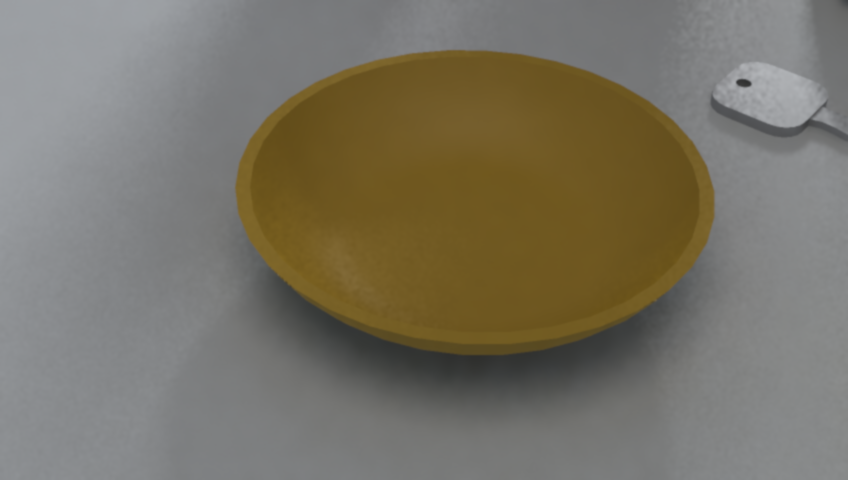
Depth-wise, which is further back, pixel [672, 262] or pixel [685, 114]? Format: JSON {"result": "pixel [685, 114]"}
Not the pixel distance, the real one: how far is the bowl at [475, 200] from the key at [775, 101]? In centimetres, please. Format: JSON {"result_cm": 8.7}
The bowl at [475, 200] — depth? In centimetres, please. Format: JSON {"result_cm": 28.6}
What is the distance between the camera and the key at [775, 101]? In centimetres, please. Format: JSON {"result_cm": 32.0}
